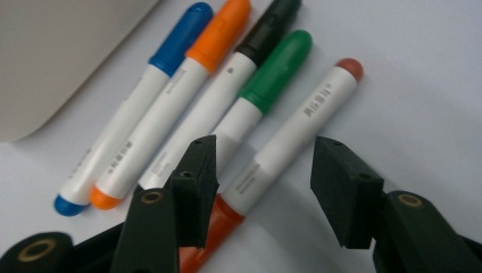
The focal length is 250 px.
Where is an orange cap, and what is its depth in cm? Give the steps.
Pixel: (222, 32)
Opposite edges: (210, 23), (235, 40)
Apparent size = sqrt((235 - 210)**2 + (40 - 23)**2) = 30 px
True size ~ 1.6 cm
Distance = focal length * true size / apparent size = 250 * 1.6 / 30 = 13.3 cm
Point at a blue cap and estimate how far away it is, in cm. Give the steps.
Pixel: (166, 59)
Opposite edges: (173, 30), (192, 44)
Apparent size = sqrt((192 - 173)**2 + (44 - 30)**2) = 24 px
True size ~ 1.3 cm
Distance = focal length * true size / apparent size = 250 * 1.3 / 24 = 13.5 cm
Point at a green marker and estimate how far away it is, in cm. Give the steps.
Pixel: (259, 93)
Opposite edges: (243, 87), (269, 108)
Apparent size = sqrt((269 - 243)**2 + (108 - 87)**2) = 33 px
True size ~ 1.6 cm
Distance = focal length * true size / apparent size = 250 * 1.6 / 33 = 12.1 cm
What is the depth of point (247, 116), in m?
0.12
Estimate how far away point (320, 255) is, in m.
0.11
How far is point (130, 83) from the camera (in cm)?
14.9
